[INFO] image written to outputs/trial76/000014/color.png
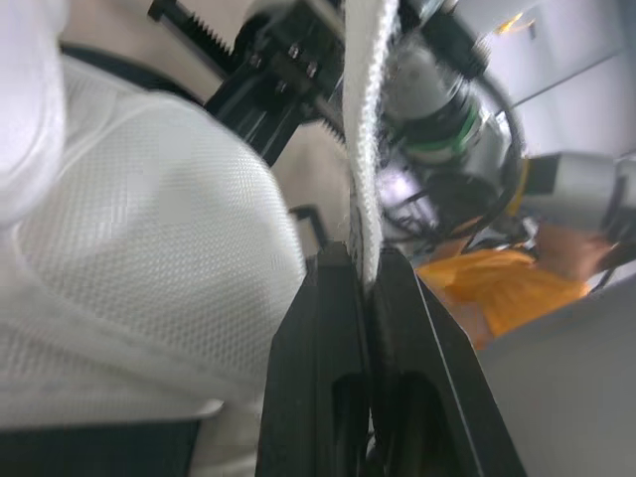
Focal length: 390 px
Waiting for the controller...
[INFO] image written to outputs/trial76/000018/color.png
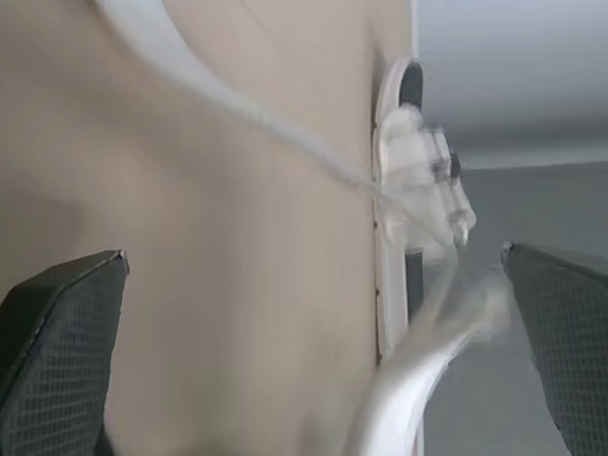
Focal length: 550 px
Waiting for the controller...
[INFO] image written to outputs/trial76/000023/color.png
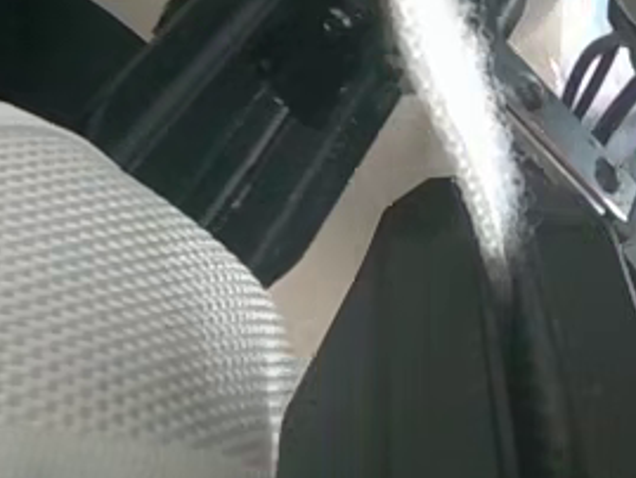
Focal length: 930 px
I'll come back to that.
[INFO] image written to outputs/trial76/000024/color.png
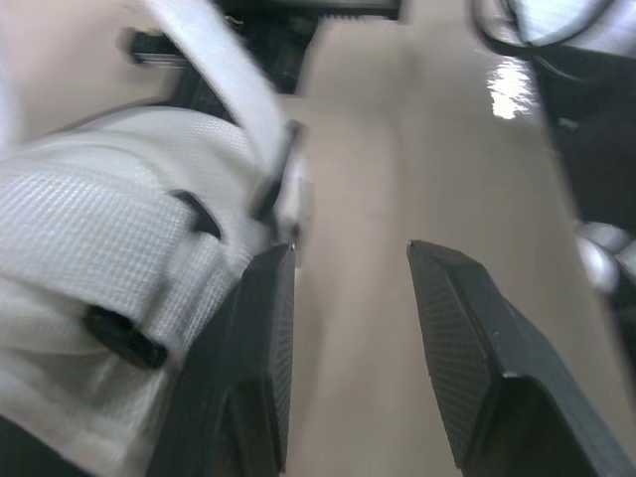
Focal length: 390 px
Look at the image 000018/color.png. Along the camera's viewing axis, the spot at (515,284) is 10 cm out.
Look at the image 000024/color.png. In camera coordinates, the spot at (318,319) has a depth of 14 cm.
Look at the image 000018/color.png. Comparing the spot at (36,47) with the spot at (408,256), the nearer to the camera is the spot at (36,47).
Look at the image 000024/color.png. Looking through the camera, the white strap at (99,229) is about 7 cm away.
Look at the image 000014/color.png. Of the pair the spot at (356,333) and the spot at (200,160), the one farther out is the spot at (200,160).
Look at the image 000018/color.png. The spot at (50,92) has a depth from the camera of 10 cm.
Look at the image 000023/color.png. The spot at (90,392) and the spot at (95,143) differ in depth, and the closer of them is the spot at (90,392).
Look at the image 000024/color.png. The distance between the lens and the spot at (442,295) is 8 cm.
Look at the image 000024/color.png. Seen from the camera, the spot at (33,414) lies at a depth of 6 cm.
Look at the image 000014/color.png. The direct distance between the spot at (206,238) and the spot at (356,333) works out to 5 cm.
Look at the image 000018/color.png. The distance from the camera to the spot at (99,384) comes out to 8 cm.
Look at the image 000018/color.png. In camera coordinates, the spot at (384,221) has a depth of 41 cm.
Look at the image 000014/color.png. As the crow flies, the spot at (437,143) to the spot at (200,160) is 16 cm.
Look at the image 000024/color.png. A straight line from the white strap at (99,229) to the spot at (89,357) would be 2 cm long.
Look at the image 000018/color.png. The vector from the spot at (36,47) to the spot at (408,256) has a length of 34 cm.
